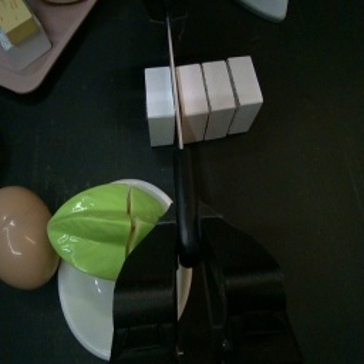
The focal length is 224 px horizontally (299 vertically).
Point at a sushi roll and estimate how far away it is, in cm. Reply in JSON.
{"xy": [228, 100], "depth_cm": 16.6}
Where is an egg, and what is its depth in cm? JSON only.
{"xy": [20, 235], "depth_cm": 14.0}
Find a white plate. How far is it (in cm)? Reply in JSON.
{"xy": [83, 306], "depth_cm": 15.7}
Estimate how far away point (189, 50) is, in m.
0.234
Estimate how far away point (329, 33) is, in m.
0.253
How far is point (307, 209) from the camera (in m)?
0.196
